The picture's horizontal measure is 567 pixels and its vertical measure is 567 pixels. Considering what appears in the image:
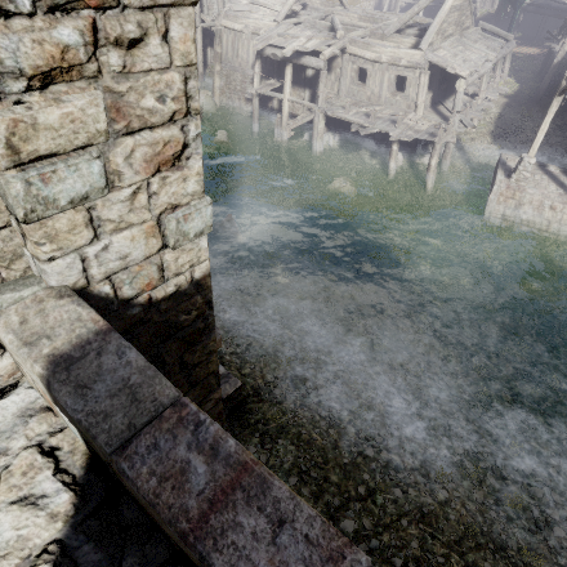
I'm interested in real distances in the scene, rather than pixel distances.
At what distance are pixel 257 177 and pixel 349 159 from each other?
5.63 meters

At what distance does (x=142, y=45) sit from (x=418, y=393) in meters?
11.3

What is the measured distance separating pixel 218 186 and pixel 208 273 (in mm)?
17731

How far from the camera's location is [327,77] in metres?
24.1

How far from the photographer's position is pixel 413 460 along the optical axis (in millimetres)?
9775

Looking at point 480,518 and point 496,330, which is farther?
point 496,330

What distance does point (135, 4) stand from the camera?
84.9 inches

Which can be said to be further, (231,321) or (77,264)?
(231,321)

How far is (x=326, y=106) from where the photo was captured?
22.8 metres

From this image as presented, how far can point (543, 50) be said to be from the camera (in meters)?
35.8

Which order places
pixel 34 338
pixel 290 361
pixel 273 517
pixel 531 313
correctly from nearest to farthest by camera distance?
pixel 273 517, pixel 34 338, pixel 290 361, pixel 531 313

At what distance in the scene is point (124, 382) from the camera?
2347 mm

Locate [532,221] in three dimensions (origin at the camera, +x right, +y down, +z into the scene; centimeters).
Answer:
(1152, -291, 1862)

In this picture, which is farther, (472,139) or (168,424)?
(472,139)

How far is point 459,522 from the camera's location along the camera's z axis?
8579 millimetres

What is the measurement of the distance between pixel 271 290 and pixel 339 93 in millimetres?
15197

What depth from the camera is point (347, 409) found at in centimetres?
1086

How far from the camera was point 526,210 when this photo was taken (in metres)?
18.5

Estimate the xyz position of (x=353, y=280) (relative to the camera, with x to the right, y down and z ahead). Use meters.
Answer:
(2.69, -0.15, 15.63)

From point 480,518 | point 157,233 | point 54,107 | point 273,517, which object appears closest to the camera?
point 273,517

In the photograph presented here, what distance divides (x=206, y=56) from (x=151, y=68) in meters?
37.7

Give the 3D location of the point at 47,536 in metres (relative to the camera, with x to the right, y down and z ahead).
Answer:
(-1.35, 1.44, 2.44)

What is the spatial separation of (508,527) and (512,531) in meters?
0.09
